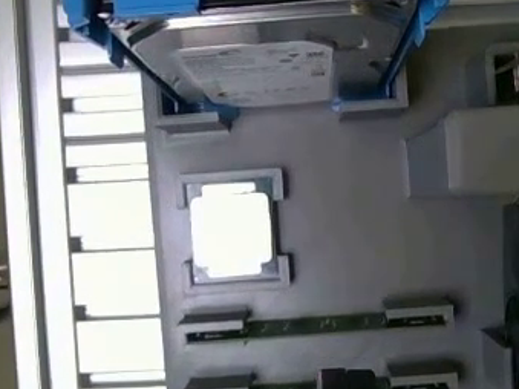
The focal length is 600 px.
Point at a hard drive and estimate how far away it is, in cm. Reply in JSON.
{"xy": [271, 72], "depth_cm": 25.1}
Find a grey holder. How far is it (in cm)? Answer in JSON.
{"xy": [332, 225], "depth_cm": 33.3}
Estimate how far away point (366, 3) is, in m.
0.186
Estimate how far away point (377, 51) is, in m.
0.232
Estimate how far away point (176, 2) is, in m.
0.178
